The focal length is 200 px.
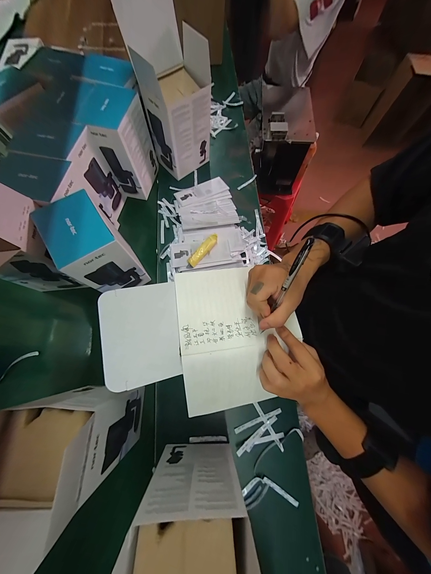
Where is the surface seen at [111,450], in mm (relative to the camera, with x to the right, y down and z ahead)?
(-179, 282, 339)

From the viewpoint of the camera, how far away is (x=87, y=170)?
0.498 meters

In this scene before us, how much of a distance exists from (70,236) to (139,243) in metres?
0.477

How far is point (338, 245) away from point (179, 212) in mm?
487

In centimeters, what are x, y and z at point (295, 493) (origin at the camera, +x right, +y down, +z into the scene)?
(18.0, 46.4, 44.1)

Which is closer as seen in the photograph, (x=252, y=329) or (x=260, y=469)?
(x=252, y=329)

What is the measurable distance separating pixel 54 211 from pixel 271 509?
0.775m

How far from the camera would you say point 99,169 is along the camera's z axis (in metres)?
0.537

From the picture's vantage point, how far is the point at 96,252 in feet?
1.229

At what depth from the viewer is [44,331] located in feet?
4.221

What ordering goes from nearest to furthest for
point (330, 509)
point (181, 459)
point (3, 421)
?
point (3, 421) → point (181, 459) → point (330, 509)

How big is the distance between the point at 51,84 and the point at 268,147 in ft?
2.453

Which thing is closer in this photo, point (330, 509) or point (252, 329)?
point (252, 329)

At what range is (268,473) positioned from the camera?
45.2 centimetres

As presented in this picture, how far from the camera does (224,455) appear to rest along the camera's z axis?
402 mm

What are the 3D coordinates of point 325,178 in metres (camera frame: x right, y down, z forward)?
(0.931, -0.919, 1.663)

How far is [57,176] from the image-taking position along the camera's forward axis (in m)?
0.421

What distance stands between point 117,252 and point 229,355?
11.97 inches

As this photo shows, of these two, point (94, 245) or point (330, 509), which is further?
point (330, 509)

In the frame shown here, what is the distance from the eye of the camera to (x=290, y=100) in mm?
942

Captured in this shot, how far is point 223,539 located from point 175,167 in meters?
0.847

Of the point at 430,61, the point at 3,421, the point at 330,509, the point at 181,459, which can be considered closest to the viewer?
the point at 3,421

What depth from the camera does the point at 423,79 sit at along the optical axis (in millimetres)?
1407
